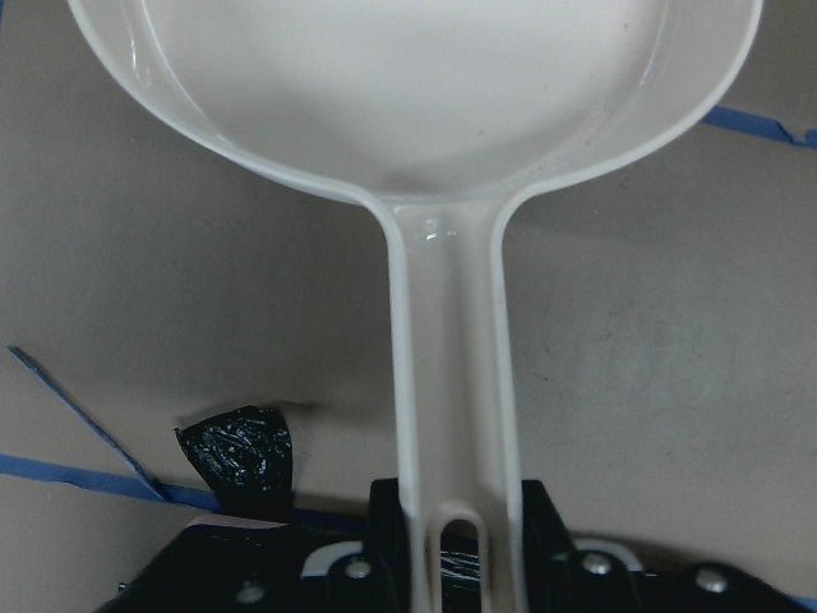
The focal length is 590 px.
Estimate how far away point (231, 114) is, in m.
0.199
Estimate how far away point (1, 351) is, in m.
0.281
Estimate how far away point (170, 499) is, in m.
0.289
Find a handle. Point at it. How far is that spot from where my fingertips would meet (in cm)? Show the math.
Where the fingertips would meet: at (457, 521), depth ≈ 16.0 cm
Handle: at (457, 452), depth ≈ 14.5 cm
Ahead = object depth − fingertip depth = 14.5 − 16.0 = -1.5 cm
Right of the fingertips ≈ -0.1 cm
Down from the fingertips ≈ -2.2 cm
Total distance = √(ahead² + right² + down²) = √((-1.5)² + (-0.1)² + (-2.2)²) = 2.7 cm
